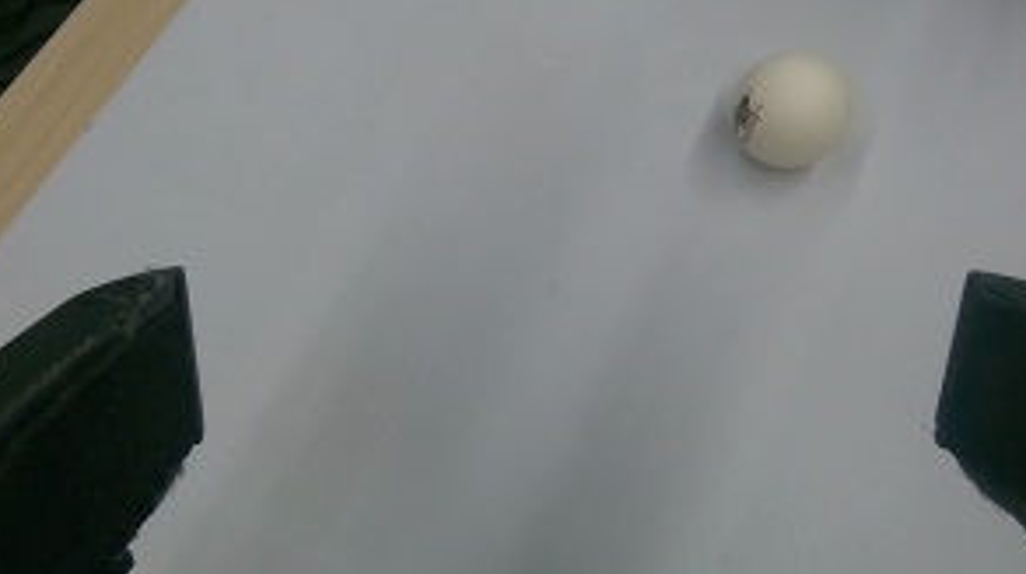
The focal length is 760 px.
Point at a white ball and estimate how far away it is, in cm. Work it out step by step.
Location: (793, 117)
Endpoints: (737, 110), (849, 110)
Size in the image = 849 - 737 = 112 px
Real size ≈ 3.7 cm
Depth = focal length · real size / size in the image = 760 · 3.7 / 112 = 25.1 cm
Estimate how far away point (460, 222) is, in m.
0.307
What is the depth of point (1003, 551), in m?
0.215
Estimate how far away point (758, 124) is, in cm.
25.8
